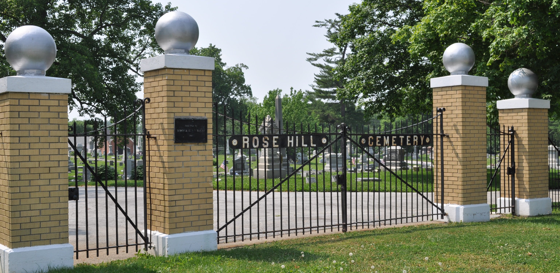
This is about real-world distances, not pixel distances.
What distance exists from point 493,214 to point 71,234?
25.7 ft

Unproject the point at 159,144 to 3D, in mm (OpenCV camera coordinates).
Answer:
(-1463, 103, 6097)

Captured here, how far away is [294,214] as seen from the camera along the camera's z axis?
1060 centimetres

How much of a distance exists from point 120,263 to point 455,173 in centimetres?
583

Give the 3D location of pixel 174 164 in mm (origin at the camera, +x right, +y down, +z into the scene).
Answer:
(-1259, 333, 5995)

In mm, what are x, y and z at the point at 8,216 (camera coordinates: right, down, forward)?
(-2720, 806, 5008)

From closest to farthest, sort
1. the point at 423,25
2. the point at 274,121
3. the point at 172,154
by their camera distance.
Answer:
1. the point at 172,154
2. the point at 423,25
3. the point at 274,121

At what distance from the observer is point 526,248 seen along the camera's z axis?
6473mm

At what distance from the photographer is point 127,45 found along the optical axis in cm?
2496

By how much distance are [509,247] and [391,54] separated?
15942 millimetres

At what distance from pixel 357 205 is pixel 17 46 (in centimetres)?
871

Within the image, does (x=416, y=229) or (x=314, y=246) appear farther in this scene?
(x=416, y=229)

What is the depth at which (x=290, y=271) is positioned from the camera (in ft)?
17.0

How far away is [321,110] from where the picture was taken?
205 ft

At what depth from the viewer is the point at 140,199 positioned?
44.0 feet

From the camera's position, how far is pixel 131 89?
24409mm

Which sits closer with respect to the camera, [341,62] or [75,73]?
[75,73]

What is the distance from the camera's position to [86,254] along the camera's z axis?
6.04m

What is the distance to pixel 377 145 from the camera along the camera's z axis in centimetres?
842

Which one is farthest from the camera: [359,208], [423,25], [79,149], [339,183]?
[79,149]

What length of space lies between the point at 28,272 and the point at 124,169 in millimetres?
1374

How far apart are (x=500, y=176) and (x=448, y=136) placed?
1945 mm
